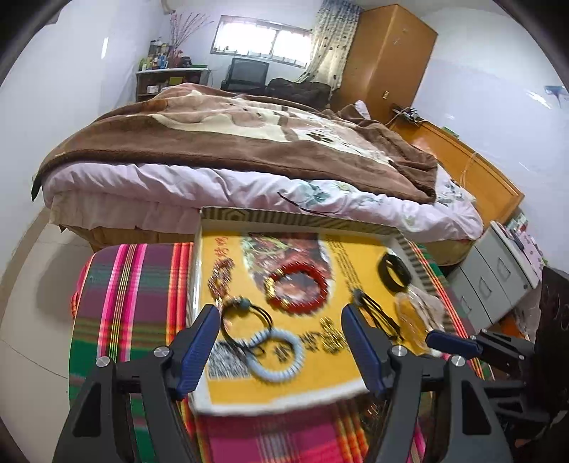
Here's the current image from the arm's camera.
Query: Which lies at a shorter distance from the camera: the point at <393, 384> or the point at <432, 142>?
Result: The point at <393, 384>, it seems.
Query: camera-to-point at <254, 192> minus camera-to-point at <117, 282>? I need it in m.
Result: 0.299 meters.
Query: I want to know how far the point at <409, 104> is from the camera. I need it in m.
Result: Around 1.584 meters.
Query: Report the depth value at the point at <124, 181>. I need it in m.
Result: That's 0.387 meters.
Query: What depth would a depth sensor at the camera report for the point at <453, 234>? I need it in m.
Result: The depth is 0.766 meters.
